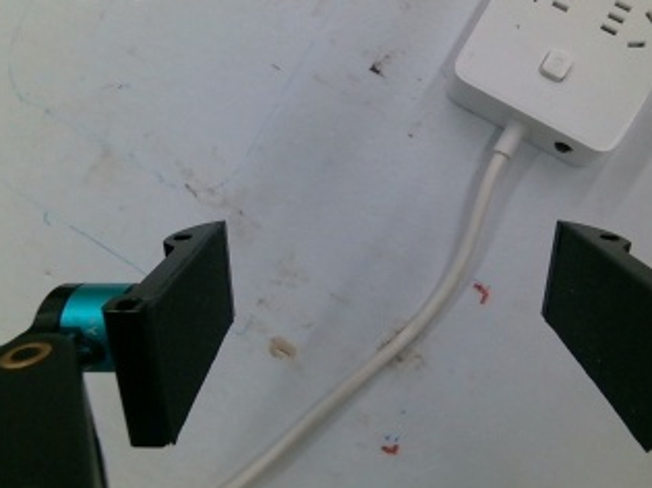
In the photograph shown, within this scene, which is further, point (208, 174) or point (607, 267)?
point (208, 174)

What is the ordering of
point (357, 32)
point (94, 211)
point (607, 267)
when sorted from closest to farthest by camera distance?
point (607, 267) < point (357, 32) < point (94, 211)

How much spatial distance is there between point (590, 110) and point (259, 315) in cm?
19.7

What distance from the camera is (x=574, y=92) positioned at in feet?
0.667

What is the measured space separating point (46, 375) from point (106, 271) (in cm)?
22.6

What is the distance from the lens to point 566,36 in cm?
20.5

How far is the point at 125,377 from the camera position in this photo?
0.074 m

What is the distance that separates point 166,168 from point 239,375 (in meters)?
0.127

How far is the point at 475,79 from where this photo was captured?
21.1 cm

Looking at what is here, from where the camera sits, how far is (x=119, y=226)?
0.889ft

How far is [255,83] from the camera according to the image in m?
0.261

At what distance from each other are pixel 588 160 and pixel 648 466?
6.16 inches

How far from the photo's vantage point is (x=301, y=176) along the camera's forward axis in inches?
9.98

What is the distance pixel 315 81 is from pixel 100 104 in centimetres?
13.2

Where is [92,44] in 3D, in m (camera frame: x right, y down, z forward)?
(-0.143, -0.122, 0.281)

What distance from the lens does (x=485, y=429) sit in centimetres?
22.9

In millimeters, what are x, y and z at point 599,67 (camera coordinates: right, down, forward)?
(128, -83, 202)

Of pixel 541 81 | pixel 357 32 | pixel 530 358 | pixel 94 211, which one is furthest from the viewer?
pixel 94 211

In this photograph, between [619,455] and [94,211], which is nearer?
[619,455]

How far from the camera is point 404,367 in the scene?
23.8 centimetres

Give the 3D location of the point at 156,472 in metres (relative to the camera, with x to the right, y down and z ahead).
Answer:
(-0.096, 0.130, 0.259)

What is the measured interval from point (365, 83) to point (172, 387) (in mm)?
212

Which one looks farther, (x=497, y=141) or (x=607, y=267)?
(x=497, y=141)
